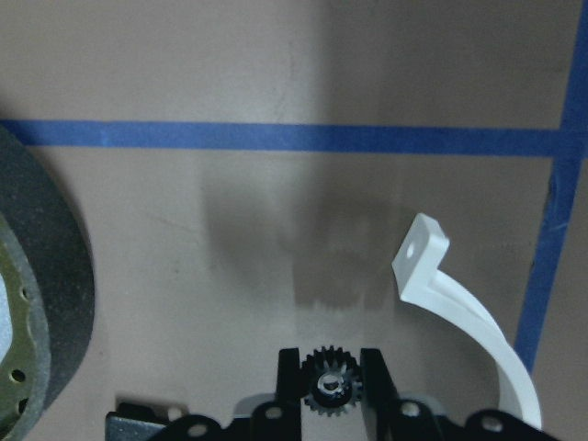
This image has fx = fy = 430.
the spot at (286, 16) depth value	14.4 centimetres.
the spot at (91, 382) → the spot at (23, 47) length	14.6 centimetres.
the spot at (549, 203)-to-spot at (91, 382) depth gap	3.9 centimetres.
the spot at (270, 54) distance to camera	14.8 centimetres.
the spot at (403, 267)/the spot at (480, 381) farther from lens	The spot at (480, 381).
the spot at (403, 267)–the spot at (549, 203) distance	6.1 centimetres.
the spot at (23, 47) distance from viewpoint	15.1 centimetres.
